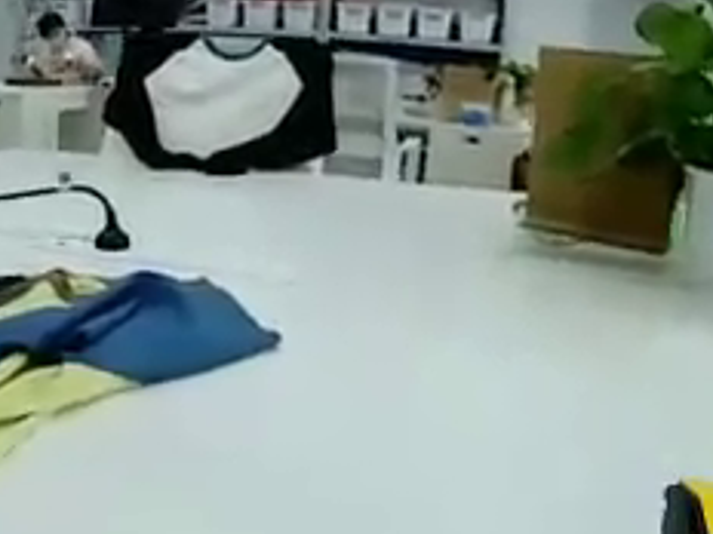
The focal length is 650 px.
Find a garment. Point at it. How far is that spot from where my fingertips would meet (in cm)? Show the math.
Where the fingertips would meet: pixel (357, 462), depth ≈ 12.8 cm
Garment: pixel (192, 105), depth ≈ 127.5 cm
Ahead = object depth - fingertip depth = 127.5 - 12.8 = 114.7 cm
Right of the fingertips ≈ -23.4 cm
Down from the fingertips ≈ -23.9 cm
Distance = √(ahead² + right² + down²) = √(114.7² + (-23.4)² + (-23.9)²) = 119.5 cm
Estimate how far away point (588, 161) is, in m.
0.690
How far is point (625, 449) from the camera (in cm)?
31.6
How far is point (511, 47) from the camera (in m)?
4.824
